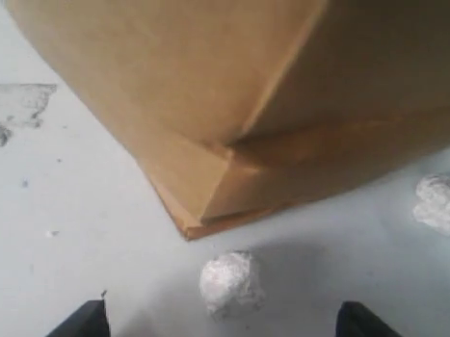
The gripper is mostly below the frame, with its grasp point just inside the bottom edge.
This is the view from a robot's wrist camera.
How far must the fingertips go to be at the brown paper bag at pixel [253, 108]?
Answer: 2.9 inches in a straight line.
